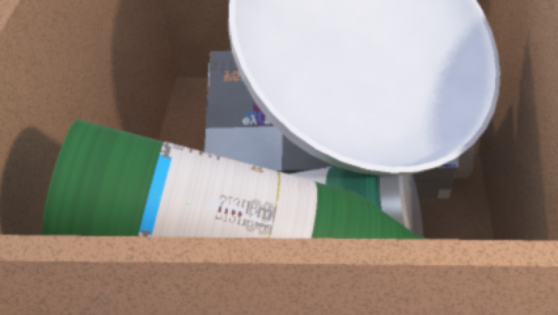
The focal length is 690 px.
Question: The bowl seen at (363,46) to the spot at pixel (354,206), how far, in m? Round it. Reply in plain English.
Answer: The distance is about 0.14 m.

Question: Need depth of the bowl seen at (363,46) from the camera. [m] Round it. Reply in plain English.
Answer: That's 0.43 m.

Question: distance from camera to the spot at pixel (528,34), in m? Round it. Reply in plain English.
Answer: Maybe 0.42 m.

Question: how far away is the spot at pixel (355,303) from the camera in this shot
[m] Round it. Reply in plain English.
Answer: 0.25 m or so.

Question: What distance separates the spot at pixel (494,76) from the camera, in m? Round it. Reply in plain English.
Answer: 0.40 m, roughly.

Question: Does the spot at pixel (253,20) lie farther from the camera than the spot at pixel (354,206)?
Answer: Yep

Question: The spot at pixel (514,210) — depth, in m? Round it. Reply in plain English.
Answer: The spot at pixel (514,210) sits about 0.45 m away.

